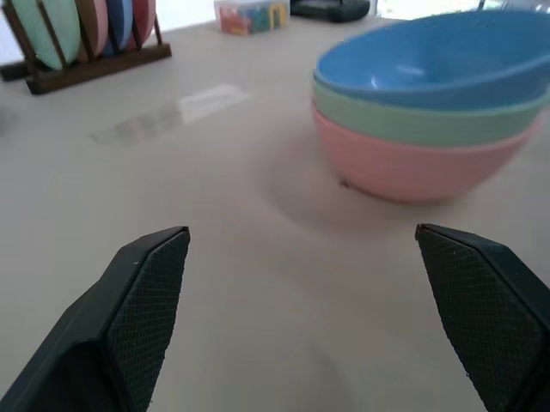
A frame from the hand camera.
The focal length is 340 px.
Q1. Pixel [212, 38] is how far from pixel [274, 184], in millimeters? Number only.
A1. 538

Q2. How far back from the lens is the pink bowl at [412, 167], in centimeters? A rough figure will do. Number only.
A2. 18

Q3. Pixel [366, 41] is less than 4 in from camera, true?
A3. No

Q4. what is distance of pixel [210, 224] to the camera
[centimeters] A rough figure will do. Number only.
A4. 22

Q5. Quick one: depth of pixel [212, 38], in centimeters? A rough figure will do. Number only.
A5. 66

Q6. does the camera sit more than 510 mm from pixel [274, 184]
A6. No

